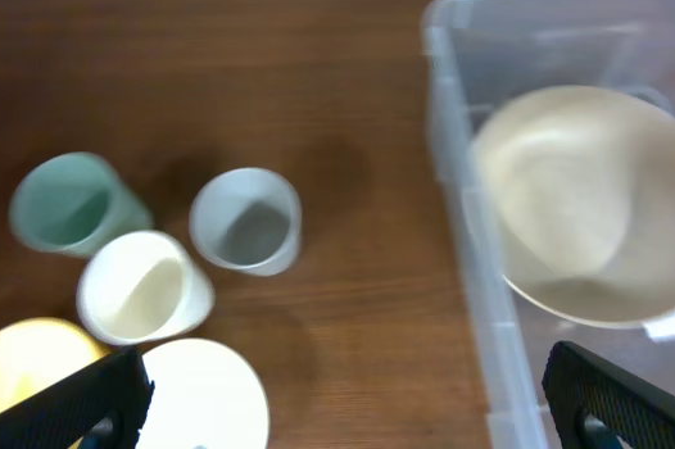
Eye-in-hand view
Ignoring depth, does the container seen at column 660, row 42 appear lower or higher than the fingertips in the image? higher
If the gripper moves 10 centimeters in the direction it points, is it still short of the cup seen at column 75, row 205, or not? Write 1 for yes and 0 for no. 1
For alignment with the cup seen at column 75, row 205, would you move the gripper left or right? left
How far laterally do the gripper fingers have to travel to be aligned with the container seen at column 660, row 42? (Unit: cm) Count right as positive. +26.6
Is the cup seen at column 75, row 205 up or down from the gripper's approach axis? down
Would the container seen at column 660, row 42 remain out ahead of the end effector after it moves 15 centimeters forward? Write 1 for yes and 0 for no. 1
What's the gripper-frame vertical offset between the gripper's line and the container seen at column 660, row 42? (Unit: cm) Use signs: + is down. -5.2
